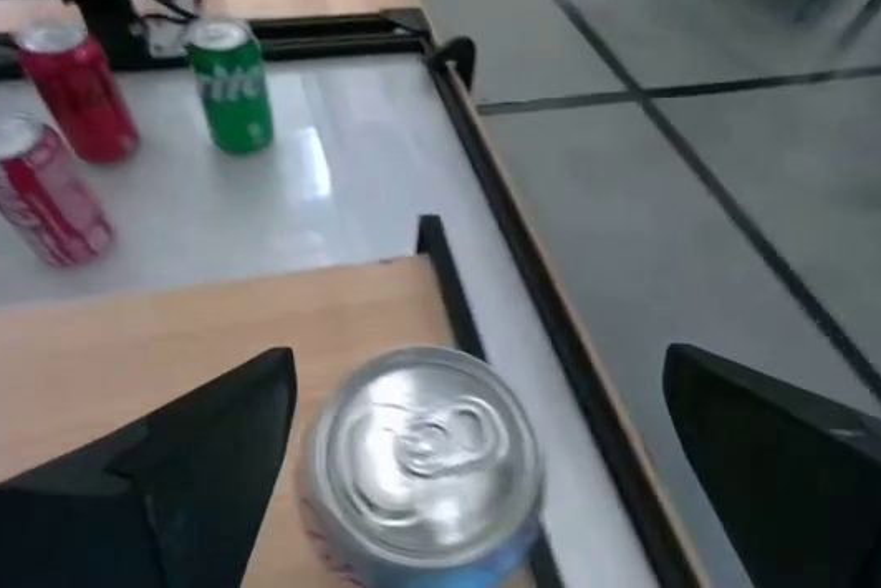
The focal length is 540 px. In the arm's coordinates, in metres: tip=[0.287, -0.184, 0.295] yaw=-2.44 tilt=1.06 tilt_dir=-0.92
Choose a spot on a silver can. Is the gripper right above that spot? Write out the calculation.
Silver can: at (419, 472)
Spot straight below the gripper: (463, 436)
Offset right in the picture: about -0.011 m
Offset up in the picture: about -0.009 m
Picture right, in the arm's axes = (cos(yaw), sin(yaw)) = (cos(-2.44), sin(-2.44)) = (-0.764, -0.645)
Picture up, in the arm's axes = (-sin(yaw), cos(yaw)) = (0.645, -0.764)
Move = offset right * picture right + offset up * picture up = -0.011 * (-0.764, -0.645) + (-0.009) * (0.645, -0.764) = (0.003, 0.014) m
New position = tip + move = (0.287, -0.184) + (0.003, 0.014) = (0.290, -0.170) m
Length of the move = sqrt(0.003^2 + 0.014^2) = 0.014 m
Lined up (within 0.02 m)? 0.014 < 0.02, so yes
